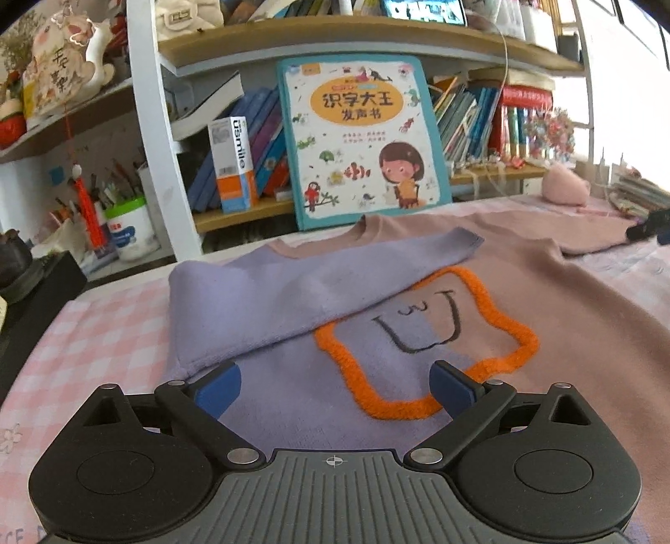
- What's the depth to the picture book at pixel (360, 142)?
- Depth: 433 mm.
- Less than 510 mm from the camera: is that where the bench at pixel (96, 335) is? Answer yes or no.
- yes
- What distance separates the sweater at pixel (524, 301) from the camera?
- The depth is 217 mm.
- How much further from the camera does point (530, 128) appear to be than point (171, 219)?
- My estimate is 152 mm.
- How far away does point (486, 321) sit from the point where this was shot?
- Its depth is about 208 mm.
- Depth reading at point (406, 406)?
- About 158 mm from the camera.
